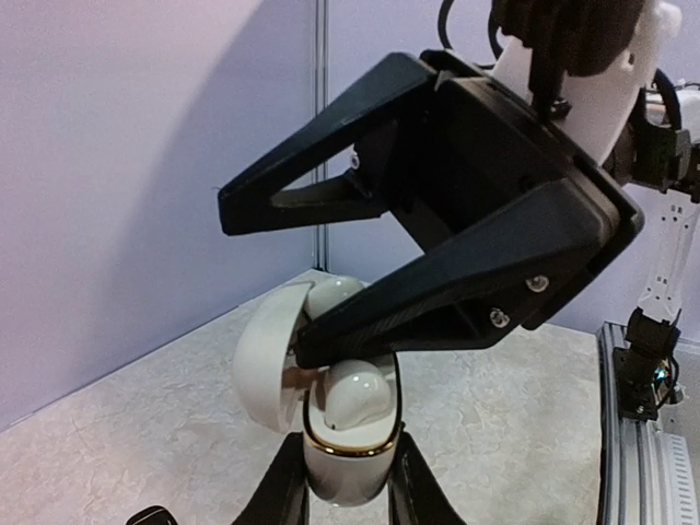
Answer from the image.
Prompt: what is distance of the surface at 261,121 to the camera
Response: 75.0 centimeters

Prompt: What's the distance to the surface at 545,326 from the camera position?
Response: 67.7 centimeters

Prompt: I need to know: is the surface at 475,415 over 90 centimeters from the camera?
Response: No

